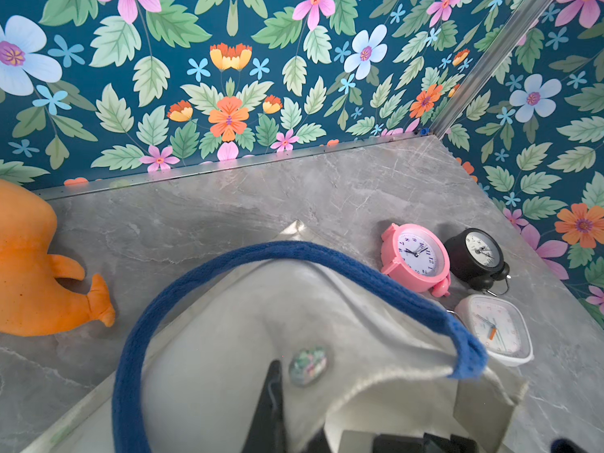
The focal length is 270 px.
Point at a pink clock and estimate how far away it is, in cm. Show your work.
Position in the image: (416, 262)
Endpoints: (381, 259), (449, 261)
Apparent size = sqrt((449 - 381)^2 + (261 - 259)^2) = 68 px
Physical size ≈ 11.6 cm
Depth = focal length * physical size / apparent size = 270 * 11.6 / 68 = 46.1 cm
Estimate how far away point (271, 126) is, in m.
0.533
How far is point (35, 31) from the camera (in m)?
0.294
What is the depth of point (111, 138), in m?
0.419
